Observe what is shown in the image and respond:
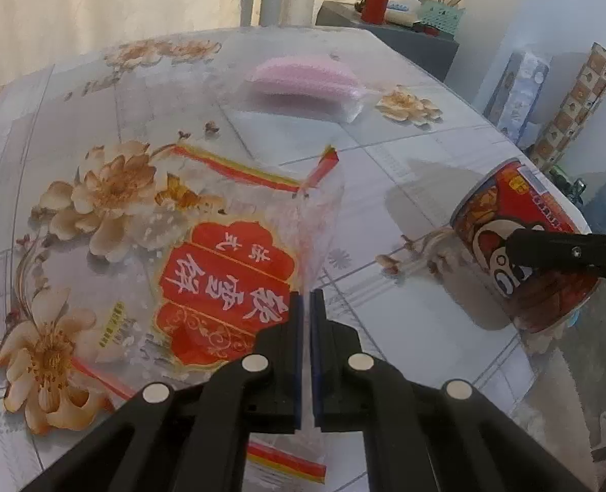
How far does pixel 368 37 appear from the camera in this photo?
0.46m

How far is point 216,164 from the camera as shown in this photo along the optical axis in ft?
0.72

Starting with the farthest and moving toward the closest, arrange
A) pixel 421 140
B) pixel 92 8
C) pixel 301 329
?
1. pixel 92 8
2. pixel 421 140
3. pixel 301 329

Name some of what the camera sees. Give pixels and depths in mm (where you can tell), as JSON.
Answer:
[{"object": "plastic bag", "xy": [224, 271]}, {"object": "table", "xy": [402, 149], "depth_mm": 273}]

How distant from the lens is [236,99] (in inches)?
10.84

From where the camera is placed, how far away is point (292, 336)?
9.2 cm

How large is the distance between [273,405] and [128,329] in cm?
11.1

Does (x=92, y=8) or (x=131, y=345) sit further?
(x=92, y=8)

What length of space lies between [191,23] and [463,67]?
3.751 feet

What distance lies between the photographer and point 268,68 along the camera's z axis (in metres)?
0.24

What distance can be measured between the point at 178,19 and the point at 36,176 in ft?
2.76

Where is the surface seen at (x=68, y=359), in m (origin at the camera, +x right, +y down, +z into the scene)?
(-0.122, 0.062, 0.122)

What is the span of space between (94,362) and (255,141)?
19.7 cm

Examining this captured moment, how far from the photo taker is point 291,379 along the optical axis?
0.249ft

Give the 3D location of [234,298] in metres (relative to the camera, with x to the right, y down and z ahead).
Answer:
(-0.035, 0.028, 0.160)

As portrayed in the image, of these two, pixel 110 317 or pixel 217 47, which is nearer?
pixel 110 317

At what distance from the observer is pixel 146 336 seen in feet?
0.47

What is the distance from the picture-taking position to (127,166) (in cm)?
20.4
